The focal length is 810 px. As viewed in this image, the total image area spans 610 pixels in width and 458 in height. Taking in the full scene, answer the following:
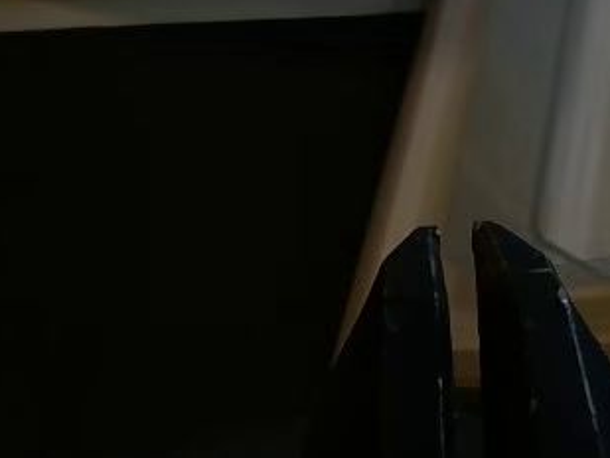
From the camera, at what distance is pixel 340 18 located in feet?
2.75

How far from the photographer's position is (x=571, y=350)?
0.08 metres

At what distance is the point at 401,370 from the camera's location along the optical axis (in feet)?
0.25

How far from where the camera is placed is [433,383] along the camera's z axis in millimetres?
75

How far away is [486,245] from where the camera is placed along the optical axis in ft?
0.32

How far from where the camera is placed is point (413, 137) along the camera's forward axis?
790mm
